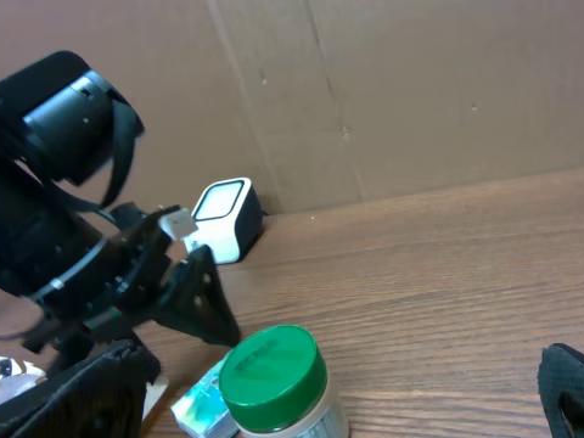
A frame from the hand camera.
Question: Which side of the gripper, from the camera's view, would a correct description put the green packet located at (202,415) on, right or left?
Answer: left

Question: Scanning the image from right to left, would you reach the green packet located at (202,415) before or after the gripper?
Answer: after

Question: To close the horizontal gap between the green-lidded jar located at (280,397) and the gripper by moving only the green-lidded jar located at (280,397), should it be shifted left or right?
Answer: right

